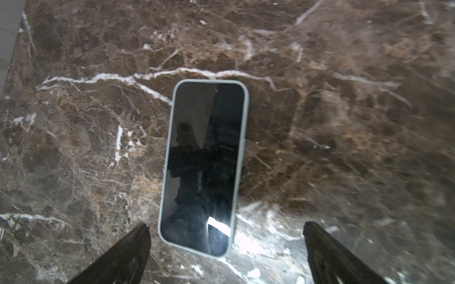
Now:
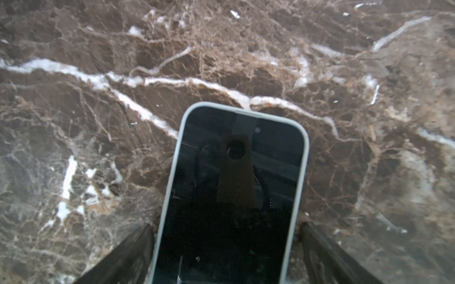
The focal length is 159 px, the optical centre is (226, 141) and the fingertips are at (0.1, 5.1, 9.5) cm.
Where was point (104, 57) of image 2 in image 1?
[131, 65]
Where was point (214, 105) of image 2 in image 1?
[191, 80]
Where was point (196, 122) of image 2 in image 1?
[182, 93]
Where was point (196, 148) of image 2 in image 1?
[183, 109]
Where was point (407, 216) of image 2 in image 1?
[329, 136]
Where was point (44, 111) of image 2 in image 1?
[104, 102]
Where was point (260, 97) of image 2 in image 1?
[221, 71]
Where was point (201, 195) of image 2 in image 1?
[189, 137]
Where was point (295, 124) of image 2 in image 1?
[238, 83]
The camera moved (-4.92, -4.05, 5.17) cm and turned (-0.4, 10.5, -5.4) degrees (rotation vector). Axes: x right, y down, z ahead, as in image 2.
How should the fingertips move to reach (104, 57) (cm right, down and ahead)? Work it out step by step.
Match in image 1: (131, 65)
Lens distortion: small, but non-square pixels can throw off triangulation
Estimated depth ≈ 10.9 cm
Right of the camera ≈ -8.4 cm
Down from the camera ≈ -5.3 cm
Offset = (right, down, depth) - fingertips = (-8.4, -5.3, 10.9) - (0.1, 5.1, 9.5) = (-8.5, -10.4, 1.4) cm
Between the fingers? no
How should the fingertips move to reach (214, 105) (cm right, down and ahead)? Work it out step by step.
Match in image 1: (191, 80)
Lens distortion: small
Corrected for the turn = (191, 80) rotated by (0.4, -10.5, 5.4) degrees = (165, 71)
Parallax in x = 165 - 214 = -49 px
Pixels from centre = 165 - 226 = -61 px
Depth = (focal length * move right - pixels from centre * move ahead) / parallax = (159 * (-4.92) - (-61) * 5.17) / (-49) = (-782.28 - (-315.37)) / (-49) = -466.91 / (-49) = 9.5 cm
Right of the camera ≈ -0.7 cm
Down from the camera ≈ -2.0 cm
Offset = (right, down, depth) - fingertips = (-0.7, -2.0, 9.5) - (0.1, 5.1, 9.5) = (-0.8, -7.1, 0.0) cm
Between the fingers? no
